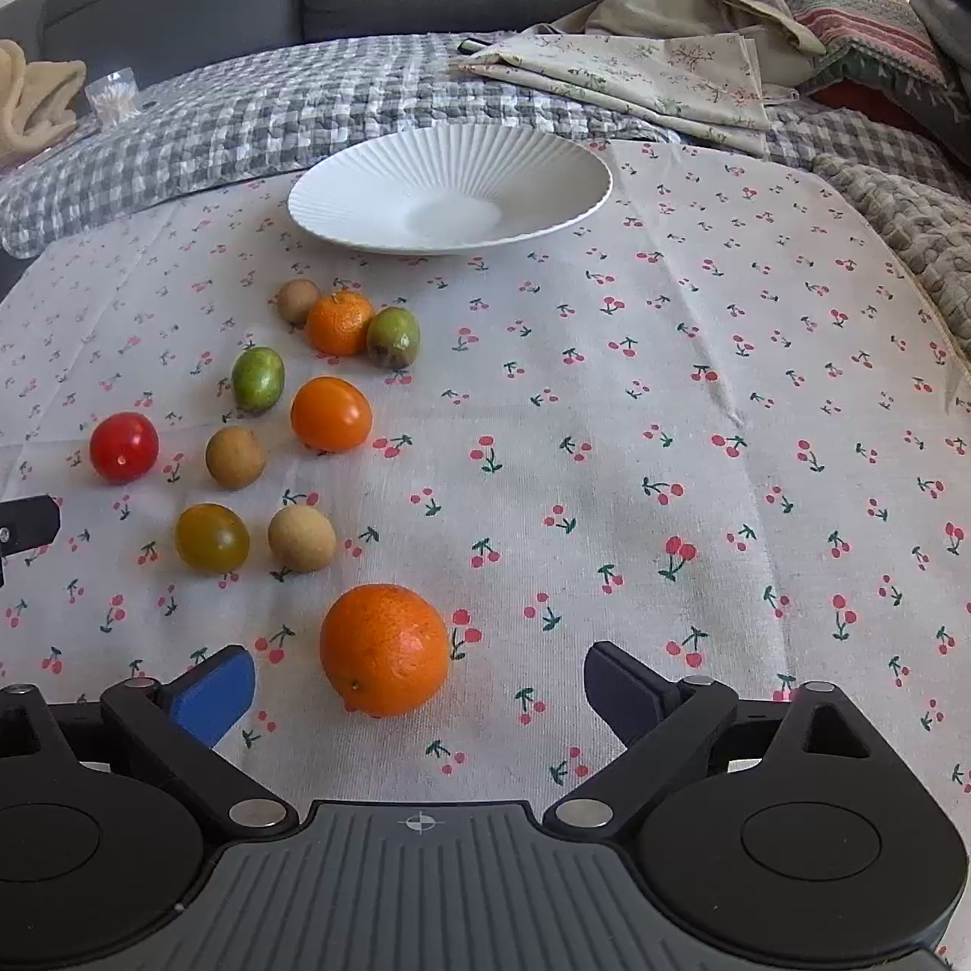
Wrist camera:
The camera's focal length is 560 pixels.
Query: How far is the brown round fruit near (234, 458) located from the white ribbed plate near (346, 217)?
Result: about 20.3 cm
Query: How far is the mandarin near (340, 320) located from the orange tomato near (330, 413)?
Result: about 6.5 cm
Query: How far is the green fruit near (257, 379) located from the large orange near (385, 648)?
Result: about 15.9 cm
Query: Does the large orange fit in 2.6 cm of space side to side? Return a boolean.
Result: false
